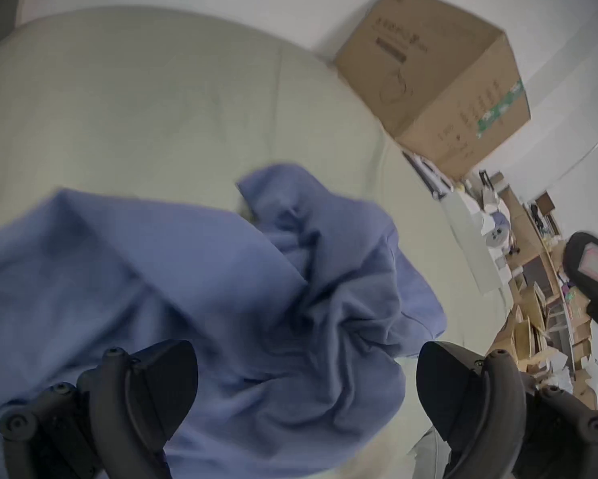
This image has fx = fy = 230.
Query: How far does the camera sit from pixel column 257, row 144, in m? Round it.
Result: Around 0.27 m.
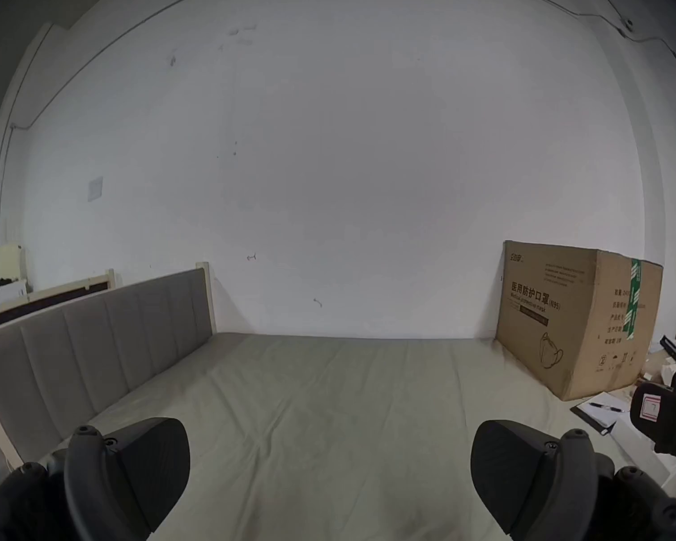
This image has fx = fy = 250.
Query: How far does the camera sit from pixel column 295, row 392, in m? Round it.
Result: Around 0.72 m.
